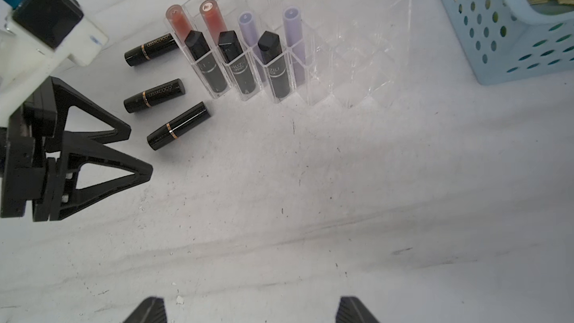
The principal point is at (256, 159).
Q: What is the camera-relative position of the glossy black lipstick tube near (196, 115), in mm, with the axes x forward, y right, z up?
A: (314, -63, 48)
